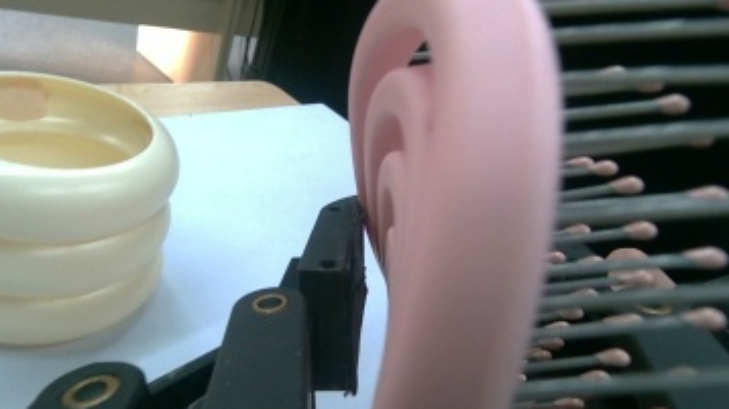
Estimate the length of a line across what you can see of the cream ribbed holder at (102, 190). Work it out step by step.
Physical size ≈ 12.8 cm
Edge pixels: (67, 80), (67, 338)
Size in pixels = 338 − 80 = 258 px
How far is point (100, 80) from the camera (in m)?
1.699
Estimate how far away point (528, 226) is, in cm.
4.1
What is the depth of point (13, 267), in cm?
17.8
